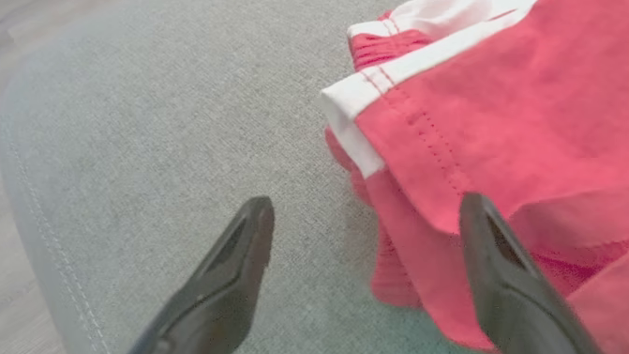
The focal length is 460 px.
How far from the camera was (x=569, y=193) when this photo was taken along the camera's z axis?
11.1cm

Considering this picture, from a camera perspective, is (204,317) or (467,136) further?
(467,136)

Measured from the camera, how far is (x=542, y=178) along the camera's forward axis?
0.119 metres

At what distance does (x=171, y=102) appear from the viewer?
0.296 m

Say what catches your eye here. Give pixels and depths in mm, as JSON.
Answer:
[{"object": "garment", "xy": [602, 126], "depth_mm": 130}]

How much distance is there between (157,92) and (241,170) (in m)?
0.106

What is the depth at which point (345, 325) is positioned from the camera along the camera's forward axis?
17.6 centimetres

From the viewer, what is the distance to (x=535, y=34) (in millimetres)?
142

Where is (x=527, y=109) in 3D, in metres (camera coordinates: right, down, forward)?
(0.064, -0.020, 0.132)

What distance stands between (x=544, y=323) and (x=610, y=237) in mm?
52

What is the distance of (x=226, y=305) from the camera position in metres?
0.082

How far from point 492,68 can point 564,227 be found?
53 mm

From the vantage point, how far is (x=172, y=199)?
247 millimetres

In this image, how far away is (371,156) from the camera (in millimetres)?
124

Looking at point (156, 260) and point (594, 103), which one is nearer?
point (594, 103)

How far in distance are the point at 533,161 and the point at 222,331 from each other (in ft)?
0.304

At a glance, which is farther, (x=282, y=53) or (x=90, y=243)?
(x=282, y=53)

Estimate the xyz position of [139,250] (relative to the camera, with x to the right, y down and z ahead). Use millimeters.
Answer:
(-86, 36, 236)
